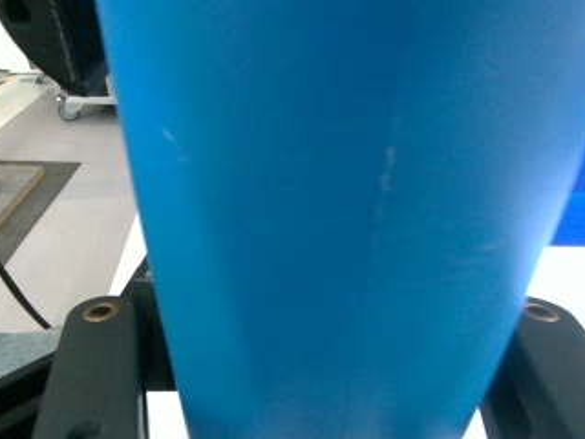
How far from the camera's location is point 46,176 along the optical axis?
4.515 feet

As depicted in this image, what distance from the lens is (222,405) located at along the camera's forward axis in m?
0.062

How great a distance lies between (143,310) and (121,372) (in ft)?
0.072

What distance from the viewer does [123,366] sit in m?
0.060

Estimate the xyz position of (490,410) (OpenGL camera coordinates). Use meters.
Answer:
(0.035, -0.034, -0.074)

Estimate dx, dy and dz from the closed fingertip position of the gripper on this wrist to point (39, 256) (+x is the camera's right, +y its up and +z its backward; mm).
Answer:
(-714, -100, -945)

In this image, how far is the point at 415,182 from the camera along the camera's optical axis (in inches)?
1.61

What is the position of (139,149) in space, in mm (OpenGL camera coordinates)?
(-17, 8, -43)

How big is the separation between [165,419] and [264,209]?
167 mm

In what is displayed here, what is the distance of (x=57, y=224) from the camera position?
117.4 cm

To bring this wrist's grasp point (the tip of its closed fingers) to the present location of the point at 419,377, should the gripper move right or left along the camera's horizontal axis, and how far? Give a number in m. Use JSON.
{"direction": "right", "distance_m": 0.019}

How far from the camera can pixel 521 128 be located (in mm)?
40

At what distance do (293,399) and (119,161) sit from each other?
1600 mm

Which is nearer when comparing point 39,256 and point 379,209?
point 379,209

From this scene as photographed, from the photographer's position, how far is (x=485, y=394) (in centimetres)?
7.5

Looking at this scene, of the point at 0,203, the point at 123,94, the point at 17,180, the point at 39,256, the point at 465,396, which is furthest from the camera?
the point at 17,180

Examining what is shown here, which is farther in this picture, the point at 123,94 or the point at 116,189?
the point at 116,189

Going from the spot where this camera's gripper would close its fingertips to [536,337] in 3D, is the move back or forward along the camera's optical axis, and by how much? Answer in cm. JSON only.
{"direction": "back", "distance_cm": 4.1}

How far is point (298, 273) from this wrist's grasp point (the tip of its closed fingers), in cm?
6.7

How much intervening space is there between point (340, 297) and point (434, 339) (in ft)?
0.051

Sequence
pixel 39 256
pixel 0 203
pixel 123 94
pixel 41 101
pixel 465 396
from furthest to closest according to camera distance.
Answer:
1. pixel 41 101
2. pixel 0 203
3. pixel 39 256
4. pixel 465 396
5. pixel 123 94

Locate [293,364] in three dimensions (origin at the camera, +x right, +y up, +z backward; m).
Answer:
(0.000, -0.020, -0.054)

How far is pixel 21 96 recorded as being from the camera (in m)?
1.909

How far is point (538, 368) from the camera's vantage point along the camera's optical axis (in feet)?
0.211

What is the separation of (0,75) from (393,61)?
2.768 metres

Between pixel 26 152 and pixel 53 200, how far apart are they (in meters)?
0.407
